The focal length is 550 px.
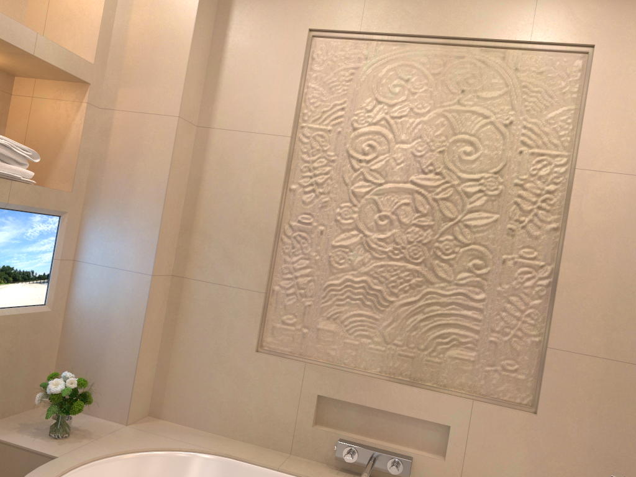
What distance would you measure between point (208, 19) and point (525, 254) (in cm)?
158

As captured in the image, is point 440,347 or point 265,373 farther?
point 265,373

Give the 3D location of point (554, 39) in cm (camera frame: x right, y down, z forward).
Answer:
(86, -72, 199)

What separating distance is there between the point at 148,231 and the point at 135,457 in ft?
2.76

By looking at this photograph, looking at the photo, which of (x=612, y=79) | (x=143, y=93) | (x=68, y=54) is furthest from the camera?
(x=143, y=93)

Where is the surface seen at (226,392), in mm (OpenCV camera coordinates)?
(-372, 626, 2234)

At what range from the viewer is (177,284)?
2.32m

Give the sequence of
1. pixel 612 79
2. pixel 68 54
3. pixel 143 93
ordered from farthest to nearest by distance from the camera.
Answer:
pixel 143 93 > pixel 68 54 > pixel 612 79

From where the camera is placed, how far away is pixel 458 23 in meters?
2.08

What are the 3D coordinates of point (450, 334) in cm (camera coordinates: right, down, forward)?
(49, 36, 205)

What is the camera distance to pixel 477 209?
205cm

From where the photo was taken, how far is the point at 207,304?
2.28 meters

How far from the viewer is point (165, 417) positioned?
7.53ft

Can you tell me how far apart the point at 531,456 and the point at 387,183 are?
1.11 m

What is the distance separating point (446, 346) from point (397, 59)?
112 cm

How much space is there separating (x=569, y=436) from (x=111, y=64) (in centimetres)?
226

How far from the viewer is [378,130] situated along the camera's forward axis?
85.0 inches

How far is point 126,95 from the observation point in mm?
2260

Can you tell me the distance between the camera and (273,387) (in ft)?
7.17

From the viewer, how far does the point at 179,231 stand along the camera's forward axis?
7.64ft

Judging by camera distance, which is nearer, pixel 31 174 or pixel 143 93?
pixel 31 174

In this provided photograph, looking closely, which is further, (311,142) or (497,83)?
(311,142)

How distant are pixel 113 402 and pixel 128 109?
46.6 inches
